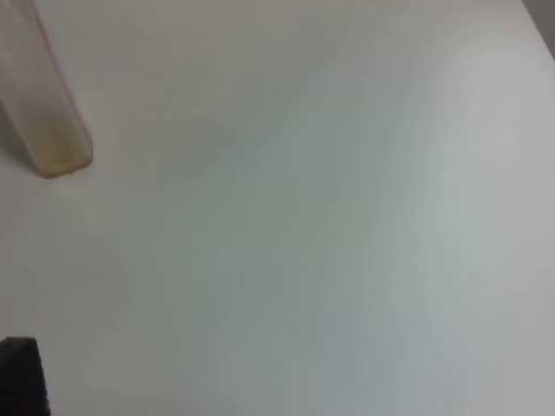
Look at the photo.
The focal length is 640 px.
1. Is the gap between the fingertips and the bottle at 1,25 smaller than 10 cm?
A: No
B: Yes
A
